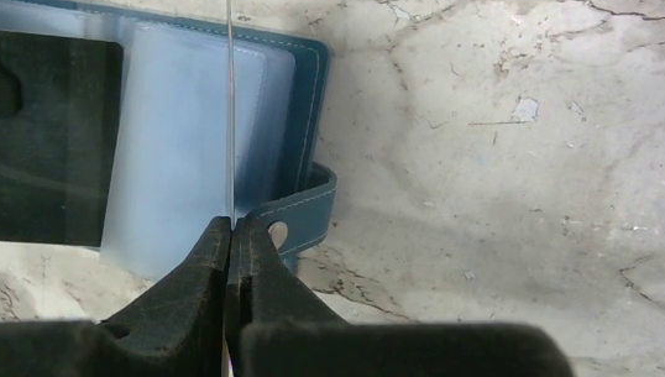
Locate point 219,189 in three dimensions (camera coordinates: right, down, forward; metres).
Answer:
(-0.040, 0.000, 0.187)

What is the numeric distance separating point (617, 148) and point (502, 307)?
6.3 cm

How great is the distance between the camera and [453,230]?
189 mm

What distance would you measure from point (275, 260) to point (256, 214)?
0.152 feet

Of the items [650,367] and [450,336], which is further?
[650,367]

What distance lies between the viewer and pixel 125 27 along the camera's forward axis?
7.33 inches

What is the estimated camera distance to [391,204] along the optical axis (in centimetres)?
19.1

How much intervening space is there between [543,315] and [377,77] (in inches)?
3.81

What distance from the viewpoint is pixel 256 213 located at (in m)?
0.153

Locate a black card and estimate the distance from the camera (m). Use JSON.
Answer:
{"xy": [43, 137], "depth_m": 0.193}

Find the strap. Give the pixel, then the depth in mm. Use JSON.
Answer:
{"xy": [305, 210], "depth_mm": 168}

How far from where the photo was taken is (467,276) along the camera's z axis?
0.630 feet

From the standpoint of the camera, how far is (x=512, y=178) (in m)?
0.180

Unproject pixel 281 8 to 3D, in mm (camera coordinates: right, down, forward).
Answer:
(-18, -62, 180)

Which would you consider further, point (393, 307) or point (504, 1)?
point (393, 307)

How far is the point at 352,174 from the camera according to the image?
19.1cm

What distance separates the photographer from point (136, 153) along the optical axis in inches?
7.58

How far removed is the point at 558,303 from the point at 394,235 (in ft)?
0.185
